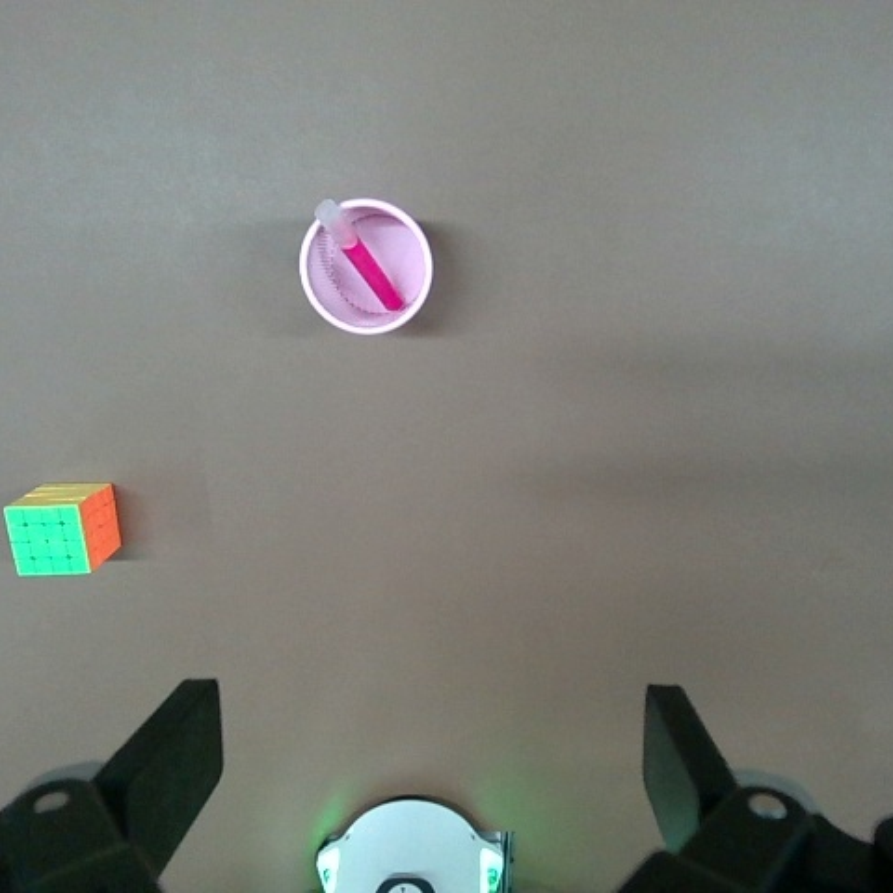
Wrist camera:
shift to point the fingers at the pink marker ... Left: 8.6 centimetres, then up: 19.0 centimetres
end effector to the pink marker axial ... 32.0 centimetres
